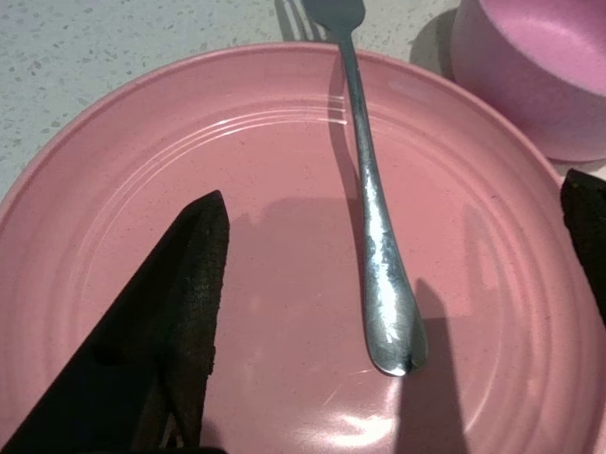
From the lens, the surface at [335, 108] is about 215 millimetres away.
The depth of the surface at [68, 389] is 82 millimetres.
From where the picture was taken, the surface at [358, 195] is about 200 millimetres away.
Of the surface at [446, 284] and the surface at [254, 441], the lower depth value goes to the surface at [254, 441].
